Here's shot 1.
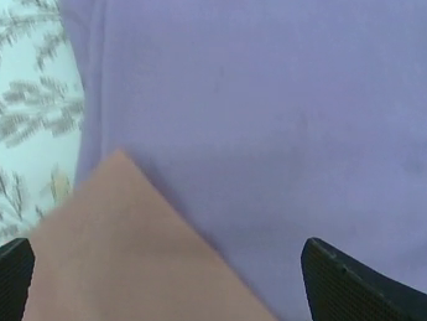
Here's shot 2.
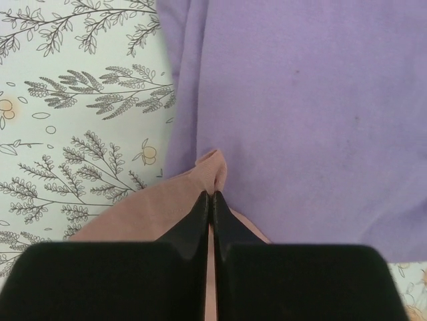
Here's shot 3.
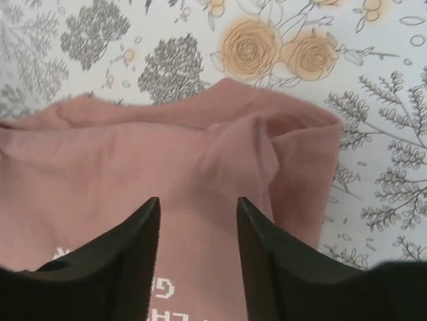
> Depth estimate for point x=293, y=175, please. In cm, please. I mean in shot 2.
16.2 cm
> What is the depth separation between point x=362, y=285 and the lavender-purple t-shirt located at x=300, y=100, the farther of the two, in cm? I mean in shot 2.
12.8 cm
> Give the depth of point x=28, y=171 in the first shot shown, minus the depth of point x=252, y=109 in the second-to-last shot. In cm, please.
12.1 cm
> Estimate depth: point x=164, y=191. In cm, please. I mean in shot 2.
17.6 cm
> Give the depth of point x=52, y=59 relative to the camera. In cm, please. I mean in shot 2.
17.7 cm
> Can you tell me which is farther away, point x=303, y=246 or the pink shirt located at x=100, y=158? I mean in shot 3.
The pink shirt located at x=100, y=158
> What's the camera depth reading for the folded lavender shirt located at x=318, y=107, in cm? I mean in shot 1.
24.6 cm
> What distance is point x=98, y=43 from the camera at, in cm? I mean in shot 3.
26.9 cm
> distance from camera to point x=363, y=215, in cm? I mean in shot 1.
24.6 cm
